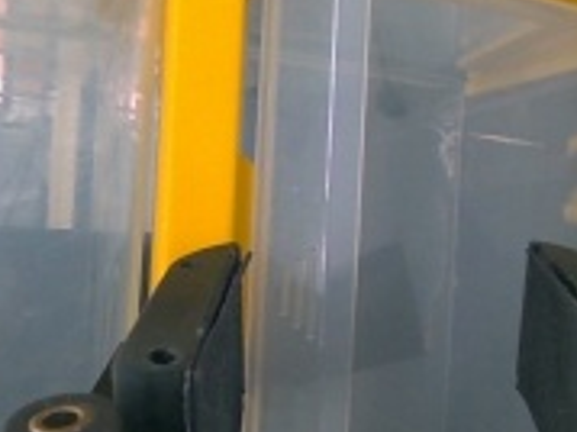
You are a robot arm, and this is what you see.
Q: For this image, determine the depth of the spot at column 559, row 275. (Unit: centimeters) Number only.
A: 9.2
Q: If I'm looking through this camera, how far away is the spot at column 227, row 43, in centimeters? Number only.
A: 11.1
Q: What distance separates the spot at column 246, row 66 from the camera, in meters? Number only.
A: 0.113
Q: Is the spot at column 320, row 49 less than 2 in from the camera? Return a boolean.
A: False
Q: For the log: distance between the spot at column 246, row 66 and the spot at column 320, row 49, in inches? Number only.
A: 0.5
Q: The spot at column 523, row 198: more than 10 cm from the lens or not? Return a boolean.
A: True
